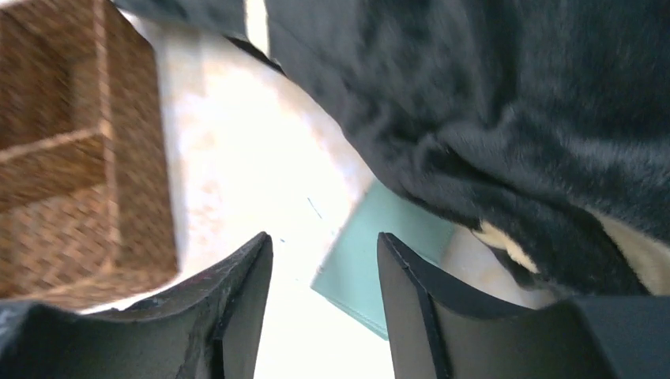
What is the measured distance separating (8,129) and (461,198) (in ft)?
1.130

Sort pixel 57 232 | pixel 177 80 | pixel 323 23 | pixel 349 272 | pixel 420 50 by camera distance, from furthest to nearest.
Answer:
1. pixel 177 80
2. pixel 57 232
3. pixel 349 272
4. pixel 323 23
5. pixel 420 50

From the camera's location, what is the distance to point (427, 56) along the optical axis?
160mm

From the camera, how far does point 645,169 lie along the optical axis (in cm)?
11.9

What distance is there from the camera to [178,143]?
0.329 m

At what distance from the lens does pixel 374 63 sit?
0.181 metres

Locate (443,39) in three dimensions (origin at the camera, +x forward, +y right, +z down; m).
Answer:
(0.151, 0.048, -0.068)

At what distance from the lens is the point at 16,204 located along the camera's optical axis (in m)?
0.312

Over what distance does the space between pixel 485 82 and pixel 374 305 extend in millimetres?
169

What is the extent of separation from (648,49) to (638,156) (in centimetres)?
3.6

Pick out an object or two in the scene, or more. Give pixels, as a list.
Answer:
- card holder (371, 269)

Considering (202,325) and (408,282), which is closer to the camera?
(202,325)

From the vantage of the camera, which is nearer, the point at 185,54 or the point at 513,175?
the point at 513,175

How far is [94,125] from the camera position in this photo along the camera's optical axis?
1.115ft

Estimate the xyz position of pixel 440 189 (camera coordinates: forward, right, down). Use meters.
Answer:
(0.172, 0.053, -0.001)

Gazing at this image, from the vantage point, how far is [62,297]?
0.746ft

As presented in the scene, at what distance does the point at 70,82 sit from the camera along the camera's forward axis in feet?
1.162

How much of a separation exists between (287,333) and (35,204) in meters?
0.269
